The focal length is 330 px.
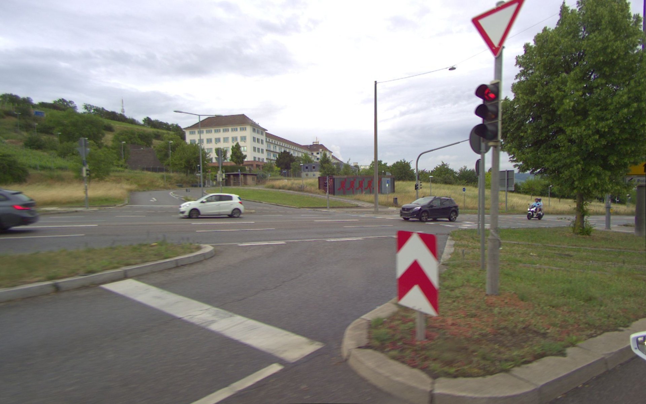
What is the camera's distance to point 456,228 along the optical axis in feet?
43.7

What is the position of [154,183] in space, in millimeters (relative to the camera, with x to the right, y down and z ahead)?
(-30102, -3504, 58491)

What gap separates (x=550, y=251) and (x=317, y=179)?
45.5 m

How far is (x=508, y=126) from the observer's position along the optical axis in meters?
15.6

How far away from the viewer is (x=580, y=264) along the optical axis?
7506 mm

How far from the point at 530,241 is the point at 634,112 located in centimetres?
567

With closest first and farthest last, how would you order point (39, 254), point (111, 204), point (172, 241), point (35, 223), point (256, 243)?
1. point (39, 254)
2. point (172, 241)
3. point (256, 243)
4. point (35, 223)
5. point (111, 204)

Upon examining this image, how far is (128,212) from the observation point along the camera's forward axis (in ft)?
65.6

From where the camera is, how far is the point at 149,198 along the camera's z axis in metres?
33.2

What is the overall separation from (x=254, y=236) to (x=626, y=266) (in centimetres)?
967

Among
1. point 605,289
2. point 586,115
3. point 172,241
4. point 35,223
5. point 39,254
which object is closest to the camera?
point 605,289

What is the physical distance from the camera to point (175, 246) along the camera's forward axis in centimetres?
792

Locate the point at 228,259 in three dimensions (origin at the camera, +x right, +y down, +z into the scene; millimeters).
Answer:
(-2120, 1162, 7280)

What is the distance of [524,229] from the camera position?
46.2 feet

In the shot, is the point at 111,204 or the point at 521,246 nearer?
the point at 521,246

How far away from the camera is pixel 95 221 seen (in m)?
14.2

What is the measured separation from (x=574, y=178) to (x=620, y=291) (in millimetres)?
9160

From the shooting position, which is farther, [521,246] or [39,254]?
[521,246]

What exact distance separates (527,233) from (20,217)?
1760cm

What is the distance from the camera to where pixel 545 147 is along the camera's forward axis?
562 inches

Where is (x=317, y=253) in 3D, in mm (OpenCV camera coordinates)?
(-194, 1185, 8281)

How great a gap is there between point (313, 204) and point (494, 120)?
29537 millimetres

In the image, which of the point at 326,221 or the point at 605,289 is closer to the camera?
the point at 605,289
